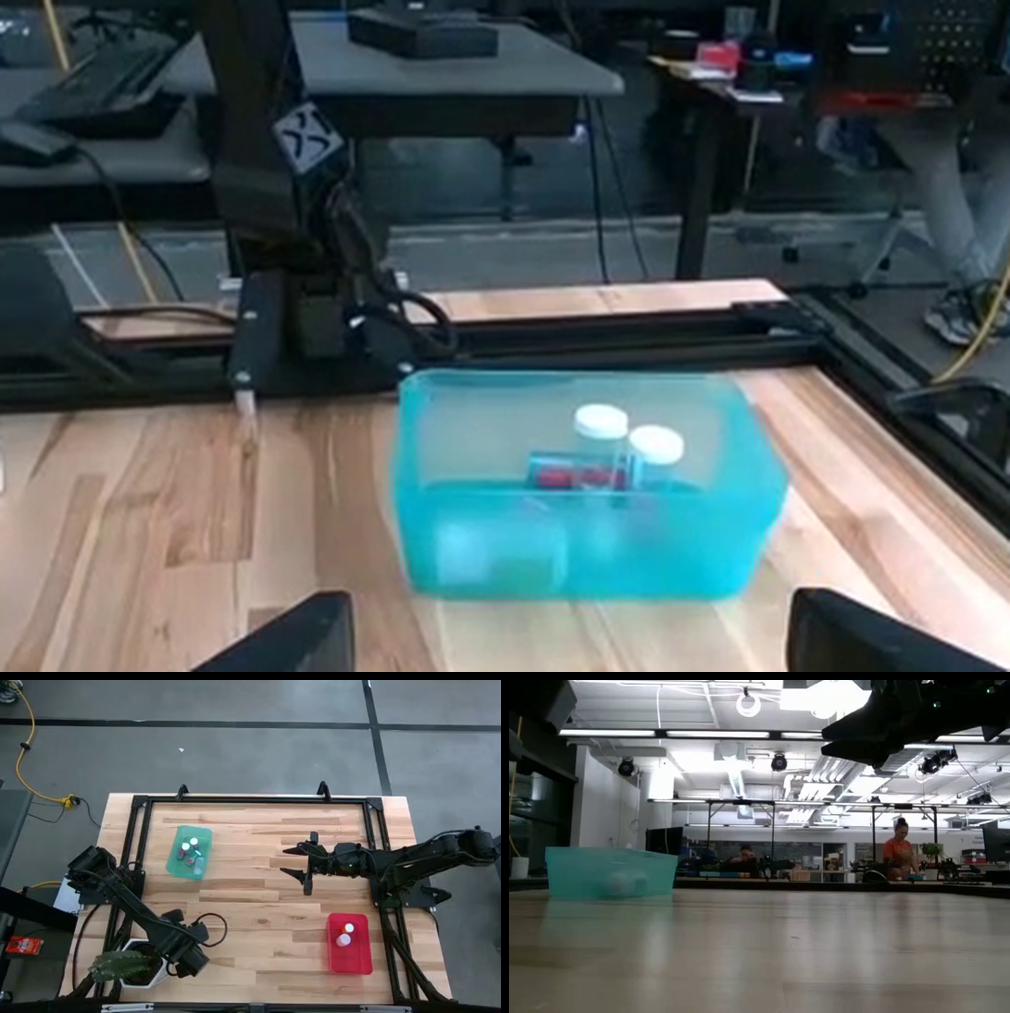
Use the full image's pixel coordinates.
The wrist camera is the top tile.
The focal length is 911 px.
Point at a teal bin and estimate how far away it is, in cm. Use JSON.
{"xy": [589, 498], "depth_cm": 40.4}
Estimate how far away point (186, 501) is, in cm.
49.7
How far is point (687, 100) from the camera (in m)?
2.42
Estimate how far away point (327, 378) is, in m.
0.60
